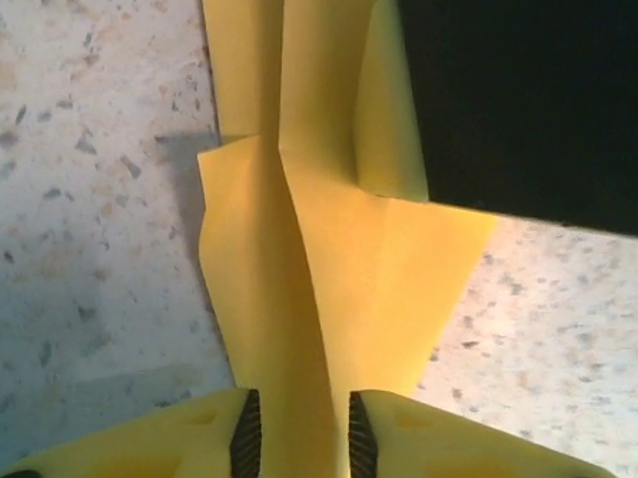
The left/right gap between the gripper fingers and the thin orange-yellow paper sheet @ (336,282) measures 6mm to the right.
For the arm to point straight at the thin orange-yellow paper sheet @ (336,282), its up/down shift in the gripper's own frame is 7mm up.
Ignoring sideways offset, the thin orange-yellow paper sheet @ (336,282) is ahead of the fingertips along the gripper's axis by 30mm.
